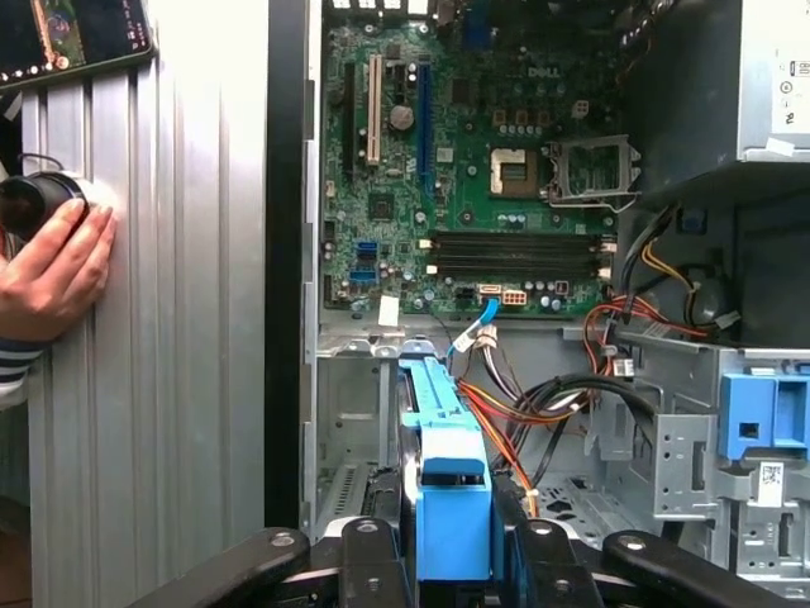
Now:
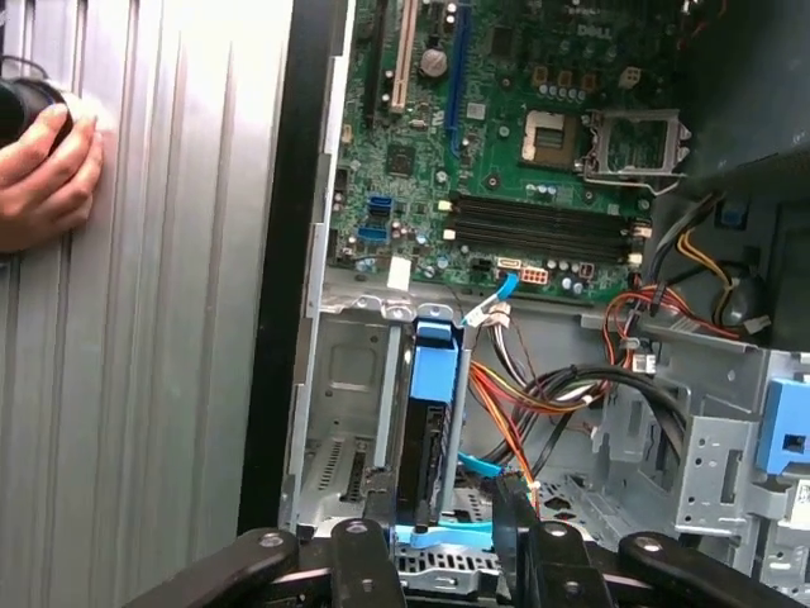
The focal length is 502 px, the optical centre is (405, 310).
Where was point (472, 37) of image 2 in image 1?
[434, 90]
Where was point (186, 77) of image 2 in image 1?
[183, 153]
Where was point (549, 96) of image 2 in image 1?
[509, 134]
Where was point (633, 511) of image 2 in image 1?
[631, 506]
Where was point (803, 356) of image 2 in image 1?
[746, 352]
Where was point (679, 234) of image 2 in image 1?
[643, 246]
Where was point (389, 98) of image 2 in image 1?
[364, 153]
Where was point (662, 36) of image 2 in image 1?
[605, 69]
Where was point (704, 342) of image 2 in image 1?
[667, 346]
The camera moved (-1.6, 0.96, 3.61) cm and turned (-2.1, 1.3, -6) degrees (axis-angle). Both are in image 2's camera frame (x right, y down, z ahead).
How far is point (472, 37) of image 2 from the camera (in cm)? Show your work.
Same point in image 1: (434, 90)
Lens distortion: small
With the camera's turn undone = (434, 90) rotated by (2.1, -1.3, 6) degrees = (447, 72)
Shift in y = 72 − 37 = 35 px
Pixels from centre = 72 − 310 = -238 px
Depth = (focal length × move down − pixels from centre × move ahead) / shift = (502 × 0.96 − (-238) × 3.61) / 35 = (481.92 − (-859.18)) / 35 = 1341.1 / 35 = 38.3 cm
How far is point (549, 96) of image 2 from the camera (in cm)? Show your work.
Same point in image 1: (509, 134)
Lens distortion: small
With the camera's turn undone = (509, 134) rotated by (2.1, -1.3, 6) degrees = (517, 125)
Shift in x = 517 − 549 = -32 px
Pixels from centre = 517 − 405 = 112 px
Depth = (focal length × move right − pixels from centre × move ahead) / shift = (502 × (-1.6) − 112 × 3.61) / (-32) = (-803.2 − 404.32) / (-32) = -1207.52 / (-32) = 37.7 cm
